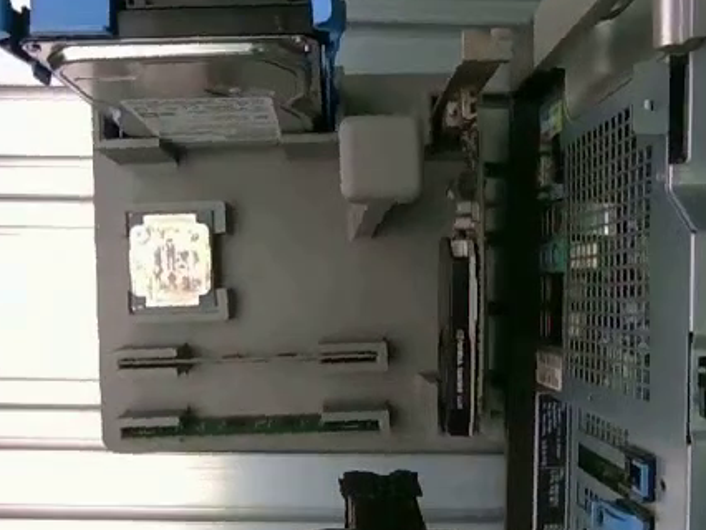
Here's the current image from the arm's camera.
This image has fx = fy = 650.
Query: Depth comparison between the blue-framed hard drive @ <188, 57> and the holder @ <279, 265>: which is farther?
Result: The holder
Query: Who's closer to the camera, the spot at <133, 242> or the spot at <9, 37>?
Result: The spot at <9, 37>
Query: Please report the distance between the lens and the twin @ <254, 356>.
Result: 35.7 cm
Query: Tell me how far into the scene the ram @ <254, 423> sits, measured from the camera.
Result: 35.6 cm
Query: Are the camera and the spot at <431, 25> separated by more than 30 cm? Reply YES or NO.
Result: YES
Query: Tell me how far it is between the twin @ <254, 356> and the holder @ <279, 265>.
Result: 5.2 cm
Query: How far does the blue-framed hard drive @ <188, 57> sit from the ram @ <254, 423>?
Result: 20.6 cm
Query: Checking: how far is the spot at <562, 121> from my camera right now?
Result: 32.9 cm
